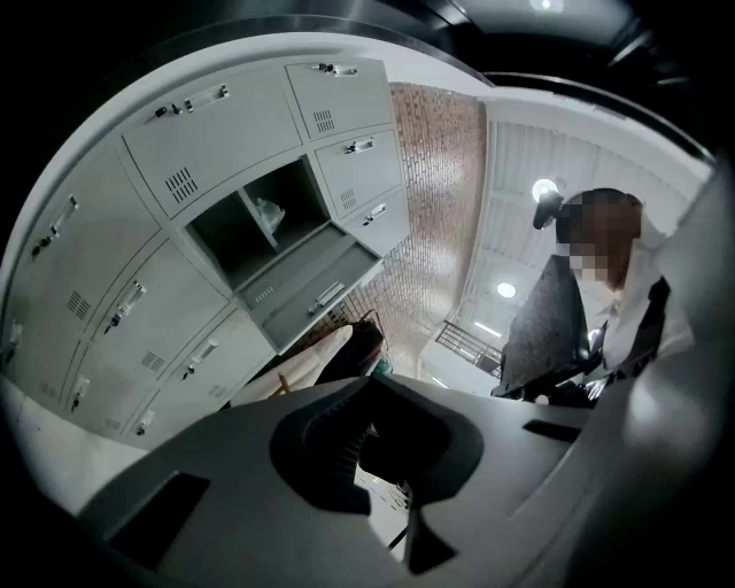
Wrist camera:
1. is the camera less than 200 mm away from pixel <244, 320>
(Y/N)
N
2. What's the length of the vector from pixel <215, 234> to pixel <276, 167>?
520 mm
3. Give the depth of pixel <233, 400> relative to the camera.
826 mm
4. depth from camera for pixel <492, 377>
3629 mm
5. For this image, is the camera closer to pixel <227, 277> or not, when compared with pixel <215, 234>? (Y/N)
Y
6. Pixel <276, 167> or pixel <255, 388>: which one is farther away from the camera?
pixel <255, 388>
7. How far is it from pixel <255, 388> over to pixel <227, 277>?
813 mm
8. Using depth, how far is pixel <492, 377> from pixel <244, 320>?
5210 mm
